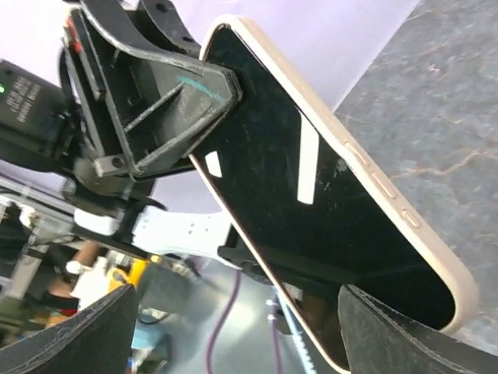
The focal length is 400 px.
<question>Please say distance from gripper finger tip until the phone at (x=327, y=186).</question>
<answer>approx 2.0 inches</answer>
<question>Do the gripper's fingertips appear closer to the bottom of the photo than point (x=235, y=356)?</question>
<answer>no</answer>
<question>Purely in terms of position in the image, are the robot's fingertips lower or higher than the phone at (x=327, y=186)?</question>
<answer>lower</answer>
